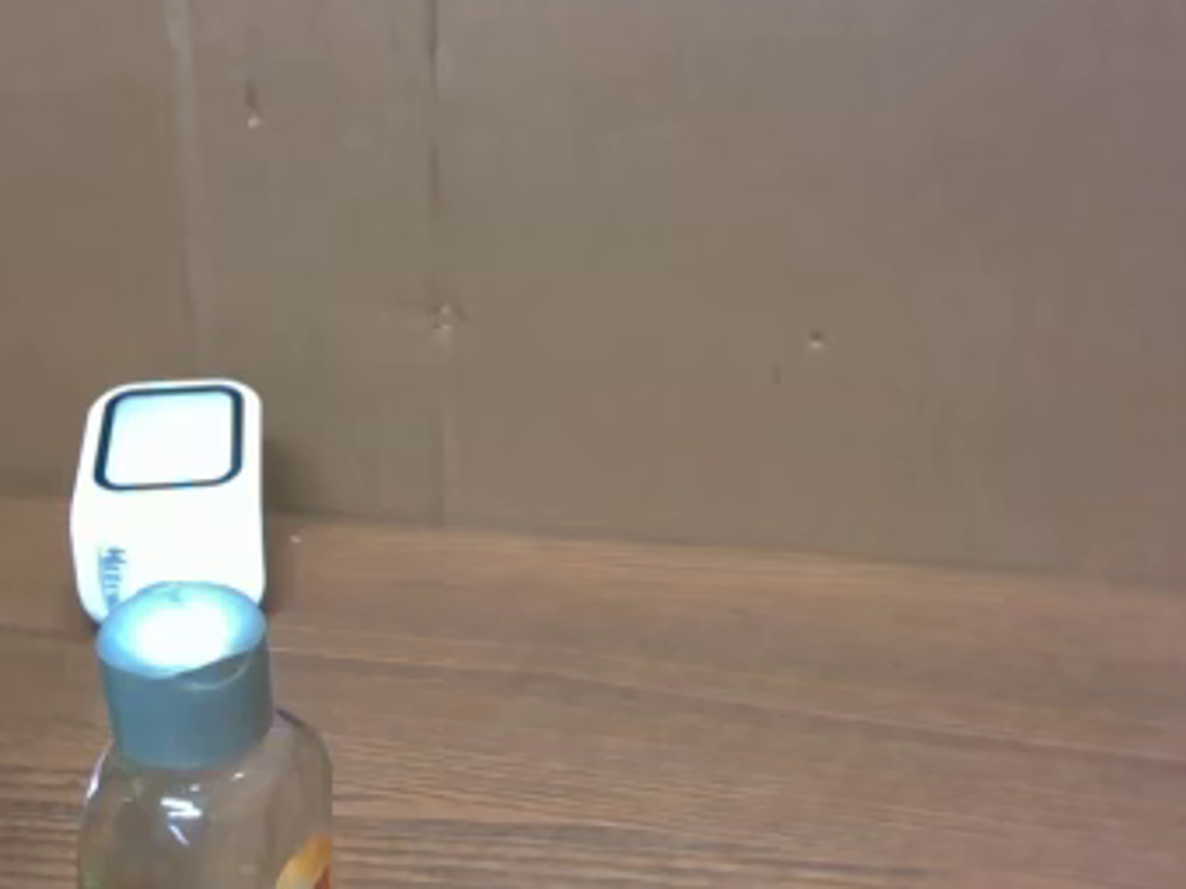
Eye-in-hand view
Input: For my lab report, what is the width of the bottle cap at [183, 631]? Tell me briefly.
Output: About 0.030 metres.
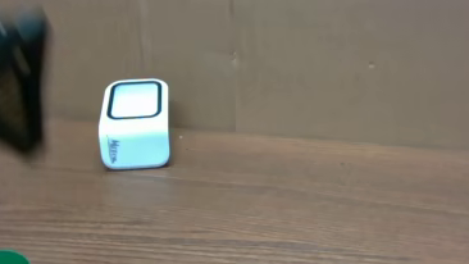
Input: For my lab report, what is the width of the white scanner? Tell me briefly.
Output: About 0.088 metres.
